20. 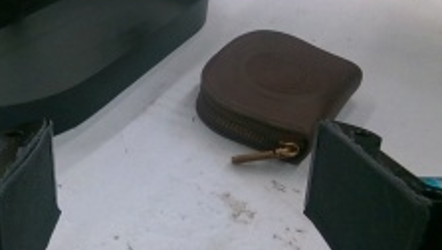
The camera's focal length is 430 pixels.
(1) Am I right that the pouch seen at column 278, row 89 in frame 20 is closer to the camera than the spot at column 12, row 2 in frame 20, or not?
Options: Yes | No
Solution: Yes
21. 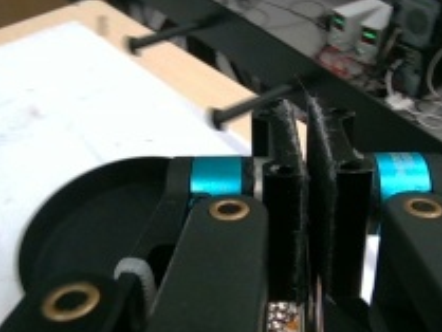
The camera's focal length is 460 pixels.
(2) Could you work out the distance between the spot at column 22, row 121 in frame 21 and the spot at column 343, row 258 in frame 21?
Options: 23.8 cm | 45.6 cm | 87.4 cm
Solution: 45.6 cm
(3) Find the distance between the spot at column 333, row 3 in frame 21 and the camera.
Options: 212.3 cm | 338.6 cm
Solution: 212.3 cm
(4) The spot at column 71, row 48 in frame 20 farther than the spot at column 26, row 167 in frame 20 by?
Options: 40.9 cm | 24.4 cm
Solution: 24.4 cm
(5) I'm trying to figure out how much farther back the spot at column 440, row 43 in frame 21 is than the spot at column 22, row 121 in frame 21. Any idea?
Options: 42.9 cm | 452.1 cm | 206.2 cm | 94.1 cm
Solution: 94.1 cm
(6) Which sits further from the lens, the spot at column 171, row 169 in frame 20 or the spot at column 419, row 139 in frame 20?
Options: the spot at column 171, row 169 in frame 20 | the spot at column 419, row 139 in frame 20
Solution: the spot at column 419, row 139 in frame 20
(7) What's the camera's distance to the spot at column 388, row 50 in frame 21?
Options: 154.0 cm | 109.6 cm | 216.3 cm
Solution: 154.0 cm
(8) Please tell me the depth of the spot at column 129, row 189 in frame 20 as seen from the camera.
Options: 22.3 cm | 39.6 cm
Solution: 22.3 cm
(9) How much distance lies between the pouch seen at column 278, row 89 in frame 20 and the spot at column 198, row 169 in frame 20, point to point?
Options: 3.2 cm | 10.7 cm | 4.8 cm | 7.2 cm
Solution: 7.2 cm
